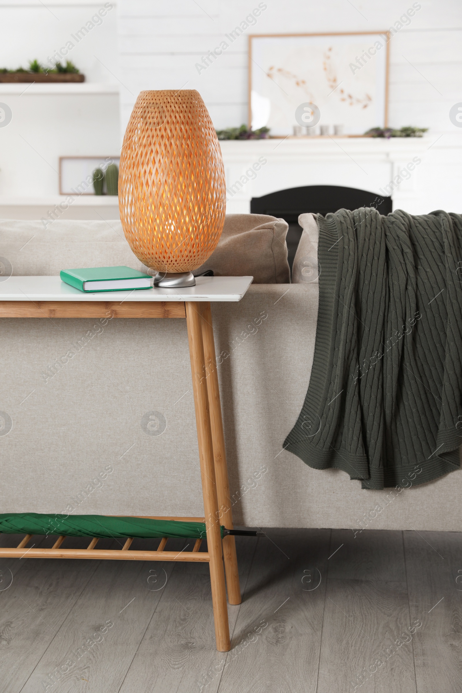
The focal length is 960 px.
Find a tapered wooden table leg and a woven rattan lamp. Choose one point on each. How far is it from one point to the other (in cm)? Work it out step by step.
Tapered wooden table leg: at (207, 476), depth ≈ 212.4 cm
Woven rattan lamp: at (171, 185), depth ≈ 204.0 cm
Difference across the image ≈ 63.6 cm
Depth difference = 212.4 - 204.0 = 8.4 cm
Distance = sqrt(difference across the image^2 + depth difference^2) = sqrt(63.6^2 + 8.4^2) = 64.2 cm
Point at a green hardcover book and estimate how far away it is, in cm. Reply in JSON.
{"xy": [106, 279], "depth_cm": 202.3}
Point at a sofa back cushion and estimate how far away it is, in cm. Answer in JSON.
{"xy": [251, 249], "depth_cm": 230.4}
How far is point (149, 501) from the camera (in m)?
2.347
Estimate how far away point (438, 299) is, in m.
2.158
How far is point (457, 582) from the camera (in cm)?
241.7
